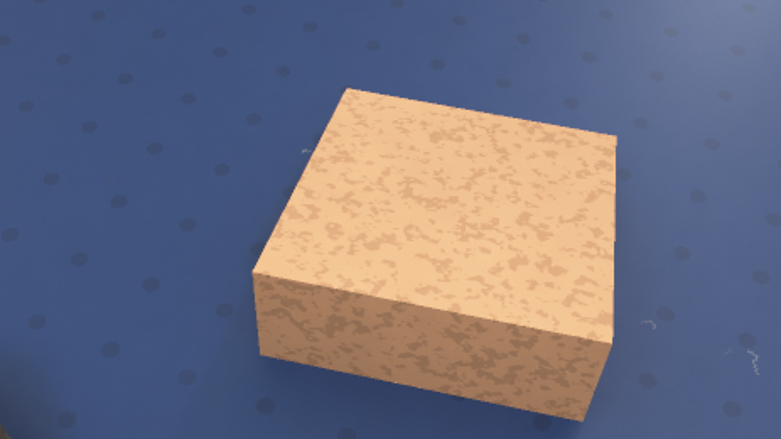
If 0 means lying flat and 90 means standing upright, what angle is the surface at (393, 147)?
21 degrees.
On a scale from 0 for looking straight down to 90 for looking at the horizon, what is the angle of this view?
38 degrees.
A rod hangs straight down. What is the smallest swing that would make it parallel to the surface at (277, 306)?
0 degrees.
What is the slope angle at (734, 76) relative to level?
0 degrees.
